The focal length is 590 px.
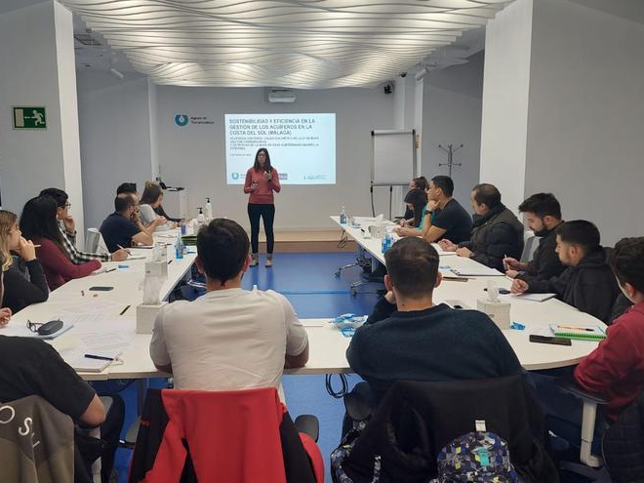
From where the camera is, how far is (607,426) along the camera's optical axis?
2290mm

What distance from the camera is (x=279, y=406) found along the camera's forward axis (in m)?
1.71

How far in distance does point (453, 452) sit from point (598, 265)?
187cm

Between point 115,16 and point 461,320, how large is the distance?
4.96 metres

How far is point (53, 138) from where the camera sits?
209 inches

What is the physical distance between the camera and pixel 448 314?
73.9 inches

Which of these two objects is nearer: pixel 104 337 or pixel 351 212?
pixel 104 337

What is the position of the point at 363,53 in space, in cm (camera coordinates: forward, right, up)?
(751, 52, 237)

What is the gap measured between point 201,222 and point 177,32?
6.79ft

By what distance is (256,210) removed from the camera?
28.1 ft

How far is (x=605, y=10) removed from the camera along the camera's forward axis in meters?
5.48

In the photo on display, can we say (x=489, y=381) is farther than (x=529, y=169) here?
No

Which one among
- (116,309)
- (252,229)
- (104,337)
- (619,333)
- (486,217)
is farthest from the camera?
(252,229)

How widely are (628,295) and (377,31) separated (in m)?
4.72

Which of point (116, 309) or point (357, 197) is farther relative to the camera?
point (357, 197)

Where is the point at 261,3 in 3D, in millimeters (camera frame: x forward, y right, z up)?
(5218, -542, 2107)

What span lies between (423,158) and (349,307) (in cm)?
503

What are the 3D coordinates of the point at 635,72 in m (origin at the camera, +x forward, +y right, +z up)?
(5.56, 2.83, 1.53)

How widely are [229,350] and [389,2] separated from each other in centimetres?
427

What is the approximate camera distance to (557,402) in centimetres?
254

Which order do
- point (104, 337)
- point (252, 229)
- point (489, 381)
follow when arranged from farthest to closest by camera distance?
point (252, 229) → point (104, 337) → point (489, 381)

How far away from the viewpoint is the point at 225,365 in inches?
71.4

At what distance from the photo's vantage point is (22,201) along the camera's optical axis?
211 inches
